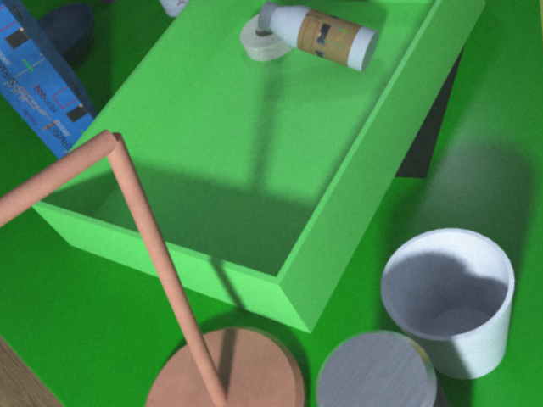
(1) From this vantage point, how far off is the cup at (452, 299), in m?
Solution: Measured from the camera, the cup at (452, 299) is 0.495 m away.
(2) From this vantage point, how far off is the bottle at (320, 34), in m?
Solution: Measured from the camera, the bottle at (320, 34) is 0.676 m away.
(3) From this vantage point, how far off is the surface at (64, 114), in m?
Solution: Measured from the camera, the surface at (64, 114) is 0.745 m away.
(4) From this vantage point, how far off is the box at (23, 68), in m?
Solution: Measured from the camera, the box at (23, 68) is 0.693 m away.
